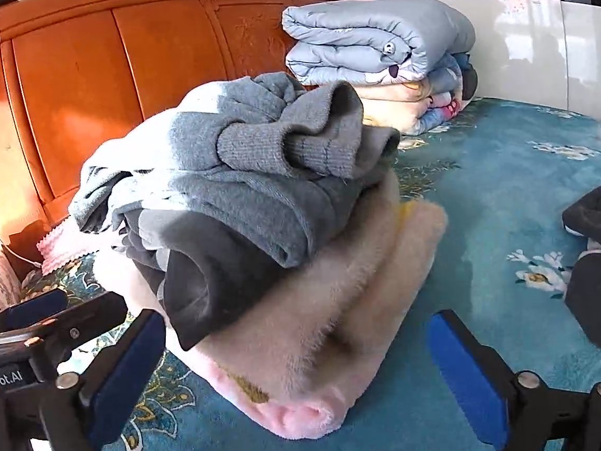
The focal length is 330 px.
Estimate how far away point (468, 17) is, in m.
1.236
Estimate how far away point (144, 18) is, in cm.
64.8
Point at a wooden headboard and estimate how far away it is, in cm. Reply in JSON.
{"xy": [55, 73], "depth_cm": 52.2}
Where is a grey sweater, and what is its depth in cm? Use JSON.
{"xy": [274, 159], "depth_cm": 15.6}
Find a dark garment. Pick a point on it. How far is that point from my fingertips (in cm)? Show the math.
Where the fingertips would meet: at (299, 311), depth ≈ 12.9 cm
Dark garment: at (207, 275), depth ≈ 15.2 cm
Forward = object depth - fingertip depth = 15.2 - 12.9 = 2.3 cm
Right of the fingertips ≈ -4.4 cm
Down from the fingertips ≈ -1.1 cm
Distance = sqrt(forward^2 + right^2 + down^2) = sqrt(2.3^2 + (-4.4)^2 + (-1.1)^2) = 5.1 cm
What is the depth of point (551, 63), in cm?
104.5
